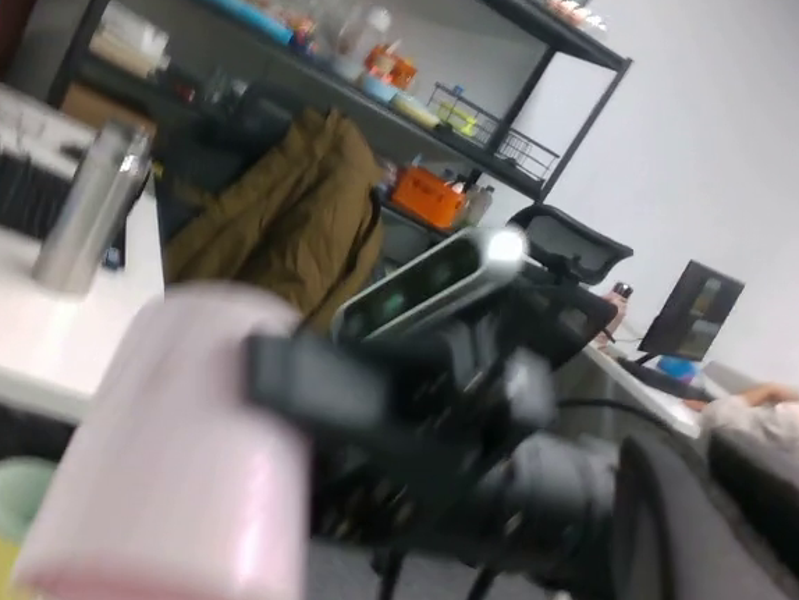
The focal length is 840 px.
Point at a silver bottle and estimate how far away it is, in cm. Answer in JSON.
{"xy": [89, 209], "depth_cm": 113.0}
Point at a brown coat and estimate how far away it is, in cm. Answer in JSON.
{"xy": [298, 216], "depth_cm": 182.0}
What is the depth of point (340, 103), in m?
2.588
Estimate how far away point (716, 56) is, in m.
3.314
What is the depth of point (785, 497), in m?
0.096
